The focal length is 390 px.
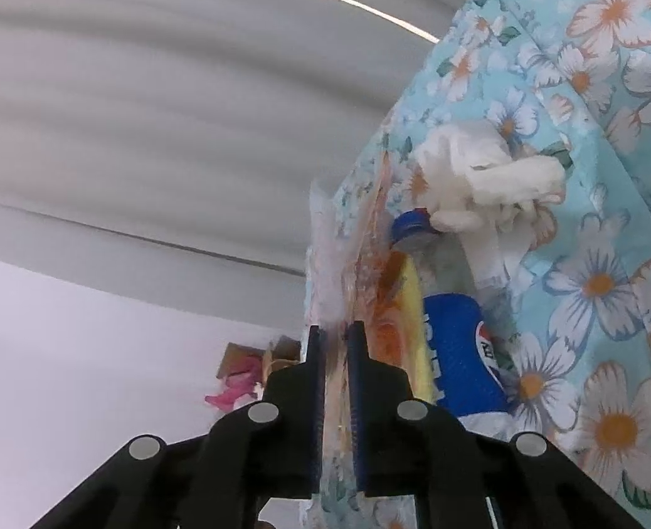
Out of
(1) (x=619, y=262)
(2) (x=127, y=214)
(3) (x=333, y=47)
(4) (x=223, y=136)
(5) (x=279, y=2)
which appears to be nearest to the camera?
(1) (x=619, y=262)

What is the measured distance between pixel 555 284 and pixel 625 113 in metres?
0.104

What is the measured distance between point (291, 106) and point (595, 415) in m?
1.112

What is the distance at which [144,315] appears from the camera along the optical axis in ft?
4.215

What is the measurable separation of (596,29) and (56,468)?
2259 millimetres

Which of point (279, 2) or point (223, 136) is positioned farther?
point (223, 136)

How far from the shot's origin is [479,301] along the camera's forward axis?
239mm

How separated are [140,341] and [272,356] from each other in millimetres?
534

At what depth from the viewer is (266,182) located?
128.2cm

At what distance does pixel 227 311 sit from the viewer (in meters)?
1.380

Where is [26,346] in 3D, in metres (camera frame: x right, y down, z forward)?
(-1.374, 0.400, 1.358)

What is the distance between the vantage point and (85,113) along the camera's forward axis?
0.991m

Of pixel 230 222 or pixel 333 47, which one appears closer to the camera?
pixel 333 47

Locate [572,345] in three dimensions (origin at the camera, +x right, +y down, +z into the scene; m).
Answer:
(0.122, 0.042, 0.161)

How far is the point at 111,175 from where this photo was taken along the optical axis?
3.833 feet

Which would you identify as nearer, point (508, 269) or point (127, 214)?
point (508, 269)

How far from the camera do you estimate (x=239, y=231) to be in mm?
1425

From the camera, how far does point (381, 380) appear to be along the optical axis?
9.4 cm

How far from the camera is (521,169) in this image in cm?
17.7

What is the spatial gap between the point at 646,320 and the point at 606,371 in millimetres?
30

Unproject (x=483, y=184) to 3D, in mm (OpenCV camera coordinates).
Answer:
(87, -43, 197)

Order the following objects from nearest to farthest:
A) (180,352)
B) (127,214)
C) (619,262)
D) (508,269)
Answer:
(619,262) → (508,269) → (127,214) → (180,352)

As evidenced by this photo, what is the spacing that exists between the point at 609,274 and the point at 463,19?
289 mm
